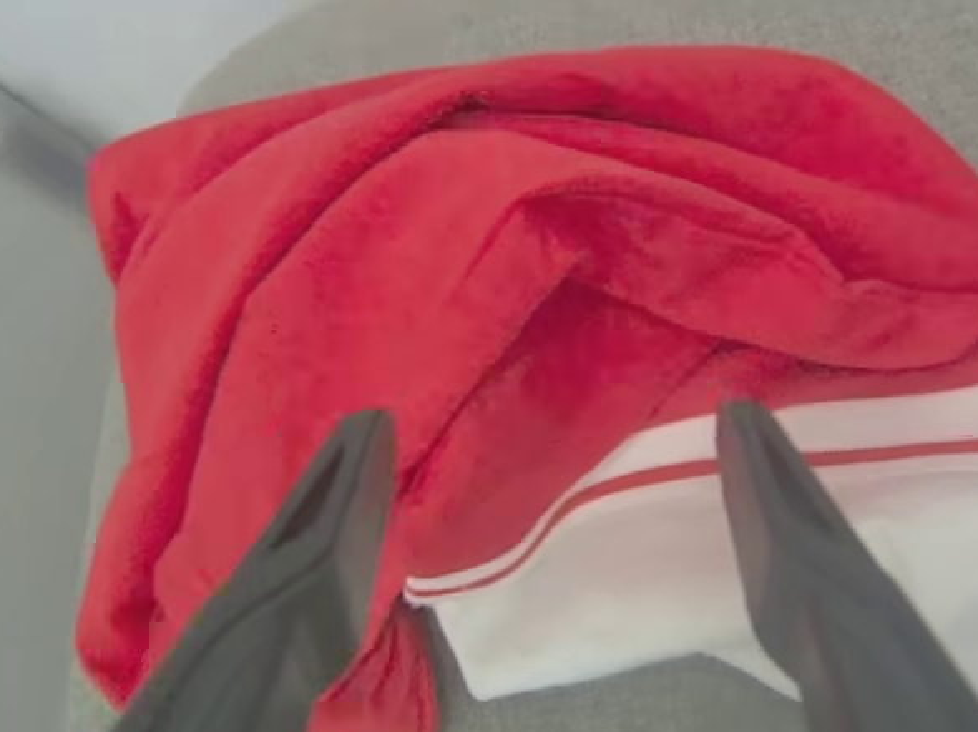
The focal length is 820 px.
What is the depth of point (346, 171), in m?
0.171
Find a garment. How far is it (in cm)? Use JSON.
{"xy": [568, 216], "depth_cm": 15.2}
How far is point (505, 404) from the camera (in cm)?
15.7
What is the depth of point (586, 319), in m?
0.165
